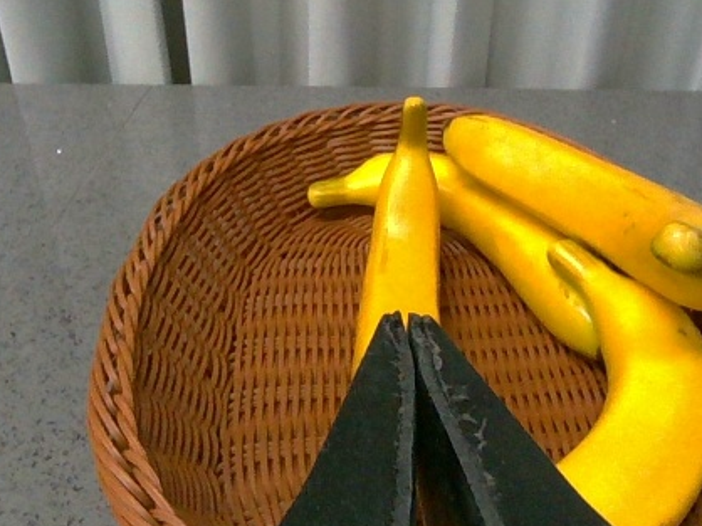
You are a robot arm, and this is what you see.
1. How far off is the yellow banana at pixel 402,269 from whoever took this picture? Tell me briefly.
Close to 304 mm.
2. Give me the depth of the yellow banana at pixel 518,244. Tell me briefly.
It's about 335 mm away.
